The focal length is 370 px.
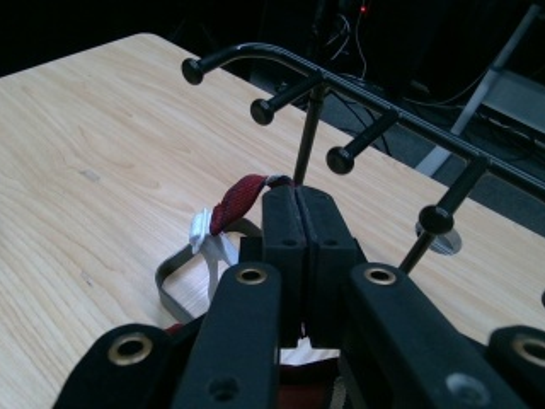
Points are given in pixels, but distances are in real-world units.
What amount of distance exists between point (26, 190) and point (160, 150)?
140 millimetres

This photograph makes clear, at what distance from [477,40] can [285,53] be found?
1806 millimetres

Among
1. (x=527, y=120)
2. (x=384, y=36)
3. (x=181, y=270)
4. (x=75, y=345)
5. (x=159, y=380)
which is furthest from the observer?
(x=384, y=36)

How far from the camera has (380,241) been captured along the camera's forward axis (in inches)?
14.81

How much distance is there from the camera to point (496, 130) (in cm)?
182.9

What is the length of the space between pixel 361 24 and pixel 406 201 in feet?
5.300

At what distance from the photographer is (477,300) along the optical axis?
34.3 centimetres

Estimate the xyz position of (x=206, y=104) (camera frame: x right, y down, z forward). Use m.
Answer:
(-0.089, -0.134, 0.497)

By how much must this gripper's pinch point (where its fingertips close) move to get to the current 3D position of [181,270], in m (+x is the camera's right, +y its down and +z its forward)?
(-0.082, 0.048, 0.196)

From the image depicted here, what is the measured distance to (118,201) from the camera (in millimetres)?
362

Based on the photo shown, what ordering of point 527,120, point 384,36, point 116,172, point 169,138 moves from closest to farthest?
point 116,172 → point 169,138 → point 527,120 → point 384,36

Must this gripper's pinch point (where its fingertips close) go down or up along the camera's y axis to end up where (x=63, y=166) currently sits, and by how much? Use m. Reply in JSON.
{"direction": "up", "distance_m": 0.047}

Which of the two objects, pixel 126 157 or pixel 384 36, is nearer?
pixel 126 157

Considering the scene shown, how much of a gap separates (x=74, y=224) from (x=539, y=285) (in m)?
0.450

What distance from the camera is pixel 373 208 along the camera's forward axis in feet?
1.334

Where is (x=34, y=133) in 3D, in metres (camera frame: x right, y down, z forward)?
(-0.270, -0.080, 0.411)

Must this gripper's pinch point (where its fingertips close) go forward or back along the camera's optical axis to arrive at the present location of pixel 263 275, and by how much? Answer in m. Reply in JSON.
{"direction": "back", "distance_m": 0.040}

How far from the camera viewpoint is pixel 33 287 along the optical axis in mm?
290

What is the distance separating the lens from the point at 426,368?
0.165 feet

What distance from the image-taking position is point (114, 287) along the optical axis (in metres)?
0.300

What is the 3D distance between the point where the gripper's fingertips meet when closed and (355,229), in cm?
28.1

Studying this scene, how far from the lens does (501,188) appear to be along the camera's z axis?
1527 mm

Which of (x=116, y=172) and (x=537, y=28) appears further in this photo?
(x=537, y=28)

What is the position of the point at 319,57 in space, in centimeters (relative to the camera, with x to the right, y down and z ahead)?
(22.4, -71.0, 178.6)

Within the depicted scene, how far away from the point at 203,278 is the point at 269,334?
258 millimetres

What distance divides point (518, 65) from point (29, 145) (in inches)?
68.55

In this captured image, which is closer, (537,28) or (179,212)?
(179,212)
